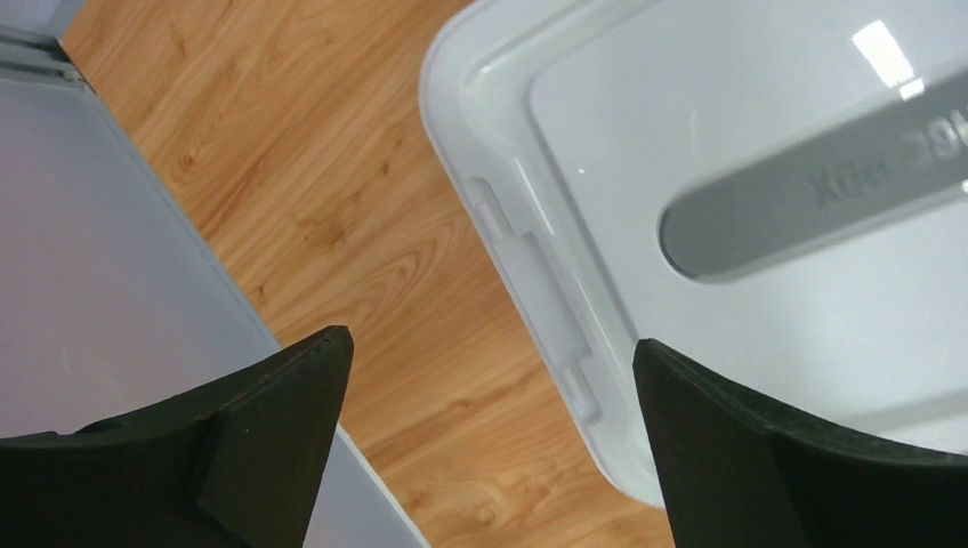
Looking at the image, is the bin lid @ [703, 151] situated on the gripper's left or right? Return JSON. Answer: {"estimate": "right"}
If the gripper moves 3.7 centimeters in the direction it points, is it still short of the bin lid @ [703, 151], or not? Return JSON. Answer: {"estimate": true}
